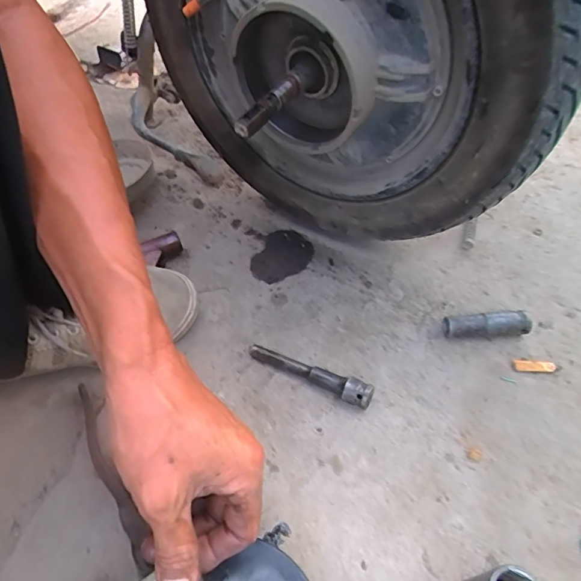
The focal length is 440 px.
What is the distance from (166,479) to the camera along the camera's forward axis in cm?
23.2

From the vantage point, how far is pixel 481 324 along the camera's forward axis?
0.418 meters

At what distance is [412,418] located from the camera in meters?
0.383

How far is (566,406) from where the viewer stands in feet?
1.263

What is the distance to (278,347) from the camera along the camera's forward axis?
17.18 inches

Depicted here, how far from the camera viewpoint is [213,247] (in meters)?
0.532

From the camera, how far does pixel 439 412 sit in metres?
0.385

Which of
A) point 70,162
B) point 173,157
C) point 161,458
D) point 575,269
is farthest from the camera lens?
point 173,157

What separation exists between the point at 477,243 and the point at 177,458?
410 millimetres

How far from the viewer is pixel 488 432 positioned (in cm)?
37.0

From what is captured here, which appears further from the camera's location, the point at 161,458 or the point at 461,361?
the point at 461,361

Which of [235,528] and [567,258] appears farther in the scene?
[567,258]

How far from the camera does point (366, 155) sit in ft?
1.374

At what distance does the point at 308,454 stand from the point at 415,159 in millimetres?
275

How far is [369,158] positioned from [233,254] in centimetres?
19.4

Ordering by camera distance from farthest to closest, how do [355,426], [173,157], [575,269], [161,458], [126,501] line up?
[173,157] > [575,269] > [355,426] > [126,501] > [161,458]

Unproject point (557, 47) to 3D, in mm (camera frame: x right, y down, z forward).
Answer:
(160, -146, 262)

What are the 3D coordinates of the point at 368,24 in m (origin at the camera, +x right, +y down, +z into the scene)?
(0.056, -0.192, 0.316)

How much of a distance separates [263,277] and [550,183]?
39.5 cm

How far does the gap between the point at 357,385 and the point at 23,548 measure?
29.5 cm

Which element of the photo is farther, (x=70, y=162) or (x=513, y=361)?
(x=513, y=361)

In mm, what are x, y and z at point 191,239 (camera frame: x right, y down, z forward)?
(-124, -64, 547)

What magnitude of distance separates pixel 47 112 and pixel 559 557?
1.483 feet
